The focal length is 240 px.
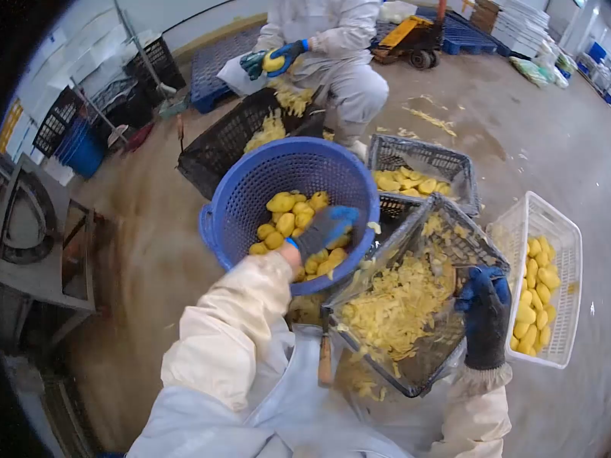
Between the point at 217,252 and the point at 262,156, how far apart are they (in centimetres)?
33.0

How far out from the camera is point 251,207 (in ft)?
2.765

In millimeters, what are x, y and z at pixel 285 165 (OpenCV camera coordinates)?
(-70, -215, 782)

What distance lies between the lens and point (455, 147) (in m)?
1.103

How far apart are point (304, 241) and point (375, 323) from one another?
465 millimetres

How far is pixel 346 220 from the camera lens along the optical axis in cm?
46.2

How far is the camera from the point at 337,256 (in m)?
0.886

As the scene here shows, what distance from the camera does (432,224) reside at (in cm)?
69.7

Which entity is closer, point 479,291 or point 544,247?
point 479,291

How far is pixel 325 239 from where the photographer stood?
0.435m

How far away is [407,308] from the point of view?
75.1 centimetres

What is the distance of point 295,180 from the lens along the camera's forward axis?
86.2 centimetres

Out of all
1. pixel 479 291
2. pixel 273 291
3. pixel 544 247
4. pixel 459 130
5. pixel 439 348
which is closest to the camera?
pixel 479 291

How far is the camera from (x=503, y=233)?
0.712m

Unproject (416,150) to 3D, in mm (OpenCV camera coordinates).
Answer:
(445, -333, 851)

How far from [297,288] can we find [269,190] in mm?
466

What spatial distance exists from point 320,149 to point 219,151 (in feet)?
1.926

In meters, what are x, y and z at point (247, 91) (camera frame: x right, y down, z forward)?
(-0.281, -0.618, 0.910)

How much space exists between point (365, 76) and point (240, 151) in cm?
68.7

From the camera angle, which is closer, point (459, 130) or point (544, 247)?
point (544, 247)

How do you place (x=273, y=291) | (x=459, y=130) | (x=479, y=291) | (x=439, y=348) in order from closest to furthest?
(x=479, y=291) → (x=273, y=291) → (x=439, y=348) → (x=459, y=130)

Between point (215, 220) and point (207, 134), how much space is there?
0.513 metres

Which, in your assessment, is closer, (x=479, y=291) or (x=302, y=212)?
(x=479, y=291)
